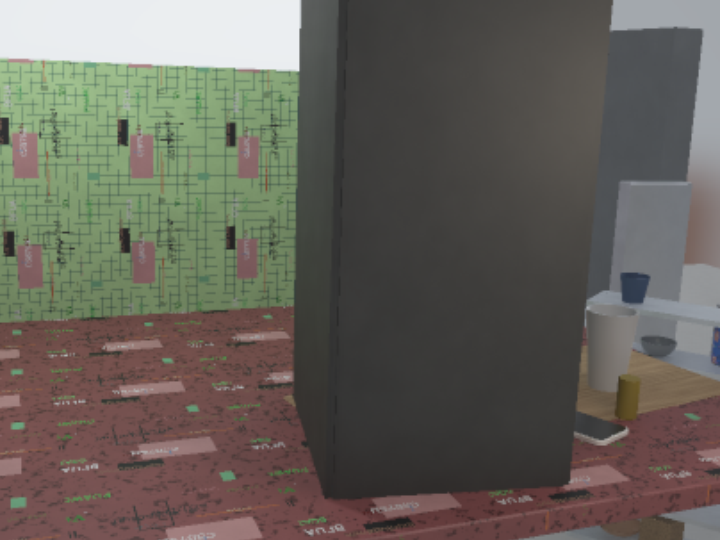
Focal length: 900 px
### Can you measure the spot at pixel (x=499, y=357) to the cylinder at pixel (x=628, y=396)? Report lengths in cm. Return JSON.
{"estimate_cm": 32.3}

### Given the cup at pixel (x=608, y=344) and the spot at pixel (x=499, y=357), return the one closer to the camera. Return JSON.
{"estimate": "spot at pixel (x=499, y=357)"}

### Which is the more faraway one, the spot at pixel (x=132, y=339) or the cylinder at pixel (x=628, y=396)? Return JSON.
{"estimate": "spot at pixel (x=132, y=339)"}

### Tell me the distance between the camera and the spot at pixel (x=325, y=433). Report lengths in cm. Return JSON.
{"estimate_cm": 91.4}

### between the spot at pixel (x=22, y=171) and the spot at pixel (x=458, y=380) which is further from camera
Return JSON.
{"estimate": "spot at pixel (x=22, y=171)"}

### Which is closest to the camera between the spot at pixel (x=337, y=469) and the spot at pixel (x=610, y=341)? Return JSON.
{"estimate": "spot at pixel (x=337, y=469)"}

